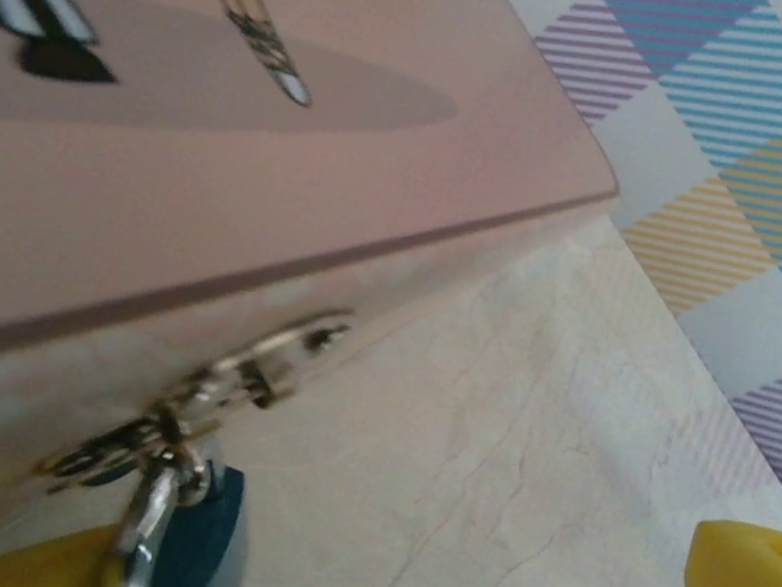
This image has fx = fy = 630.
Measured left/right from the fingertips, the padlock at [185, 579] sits 3 cm to the left.
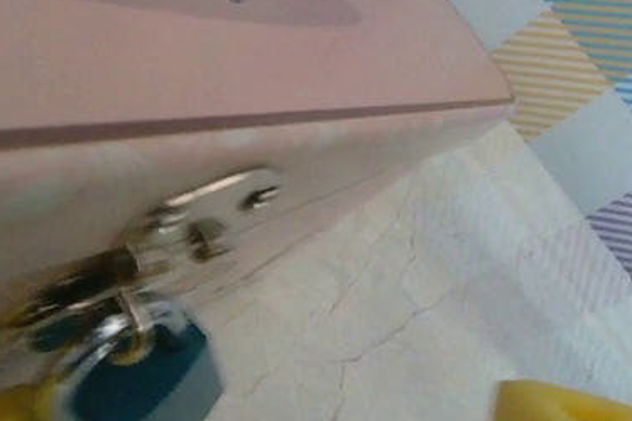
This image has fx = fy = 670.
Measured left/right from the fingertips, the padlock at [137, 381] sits 2 cm to the left.
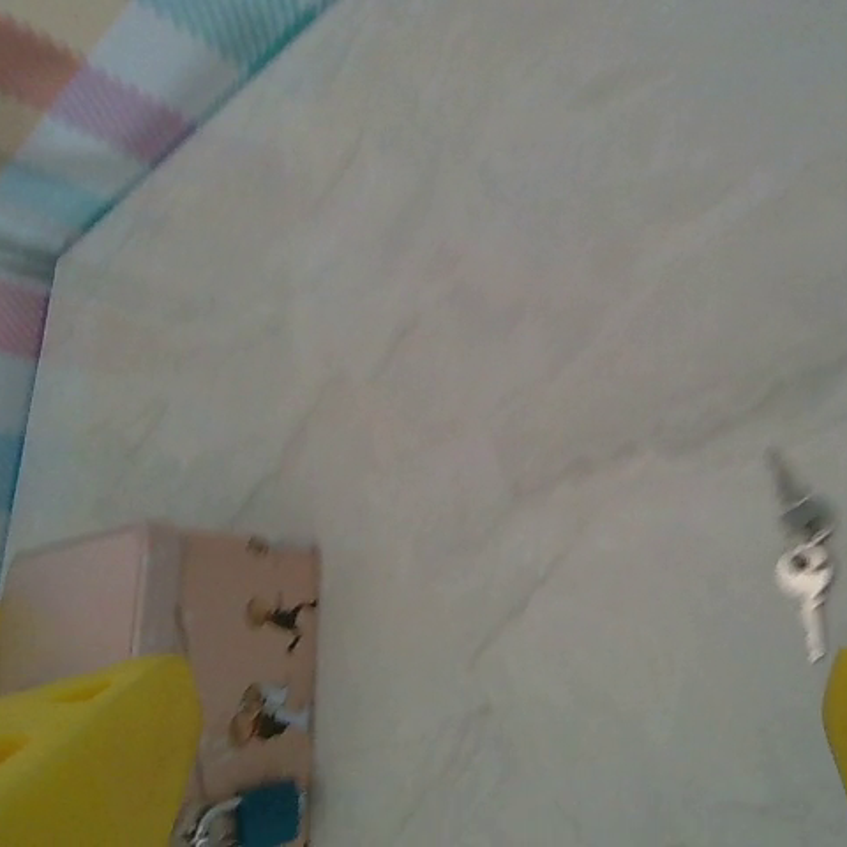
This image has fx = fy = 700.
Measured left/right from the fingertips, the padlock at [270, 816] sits 10 cm to the left.
